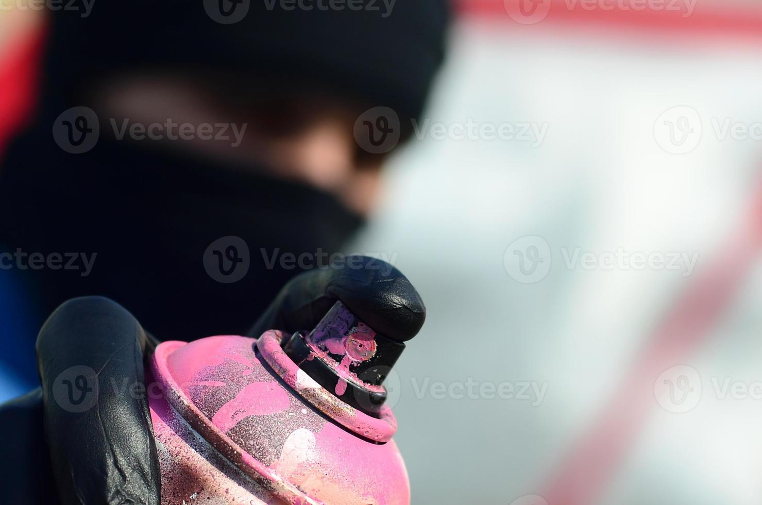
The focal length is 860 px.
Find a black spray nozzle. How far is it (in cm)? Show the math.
Location: (348, 358)
Opposite edges: (297, 332), (386, 390)
Apparent size = √((386 − 297)² + (390 − 332)²) = 106 px
True size ≈ 2.1 cm
Distance from the camera = focal length × true size ÷ apparent size = 860 × 2.1 ÷ 106 = 17.0 cm
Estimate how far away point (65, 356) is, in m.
0.169
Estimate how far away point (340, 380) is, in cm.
16.8
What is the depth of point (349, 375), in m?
0.170
